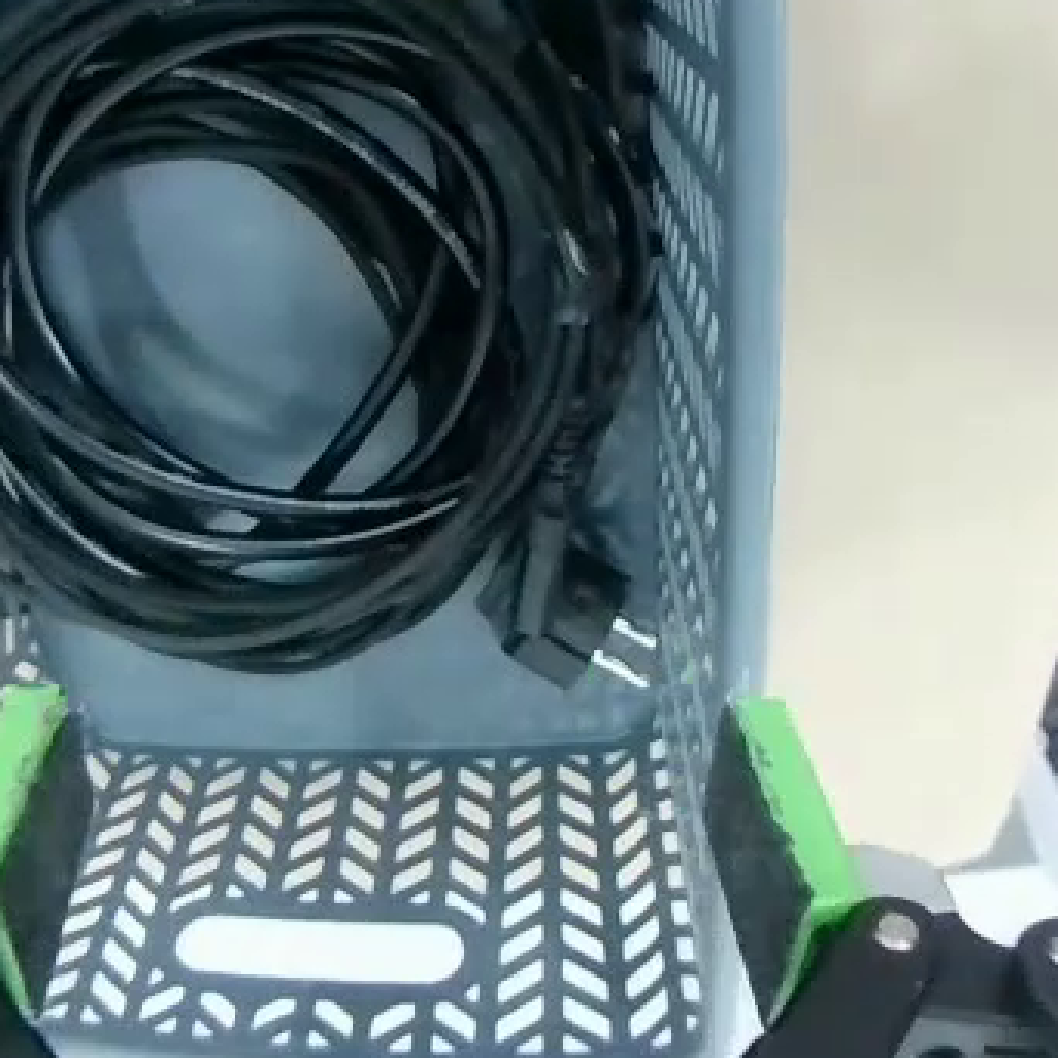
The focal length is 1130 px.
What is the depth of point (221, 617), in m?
0.292
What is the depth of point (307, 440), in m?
0.308
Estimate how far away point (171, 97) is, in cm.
25.1
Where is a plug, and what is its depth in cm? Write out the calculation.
Location: (552, 601)
Opposite edges: (526, 663), (618, 571)
Size in pixels = √((618 − 526)² + (663 − 571)²) = 130 px
True size ≈ 3.5 cm
Depth = focal length × true size / size in pixels = 1130 × 3.5 / 130 = 30.4 cm
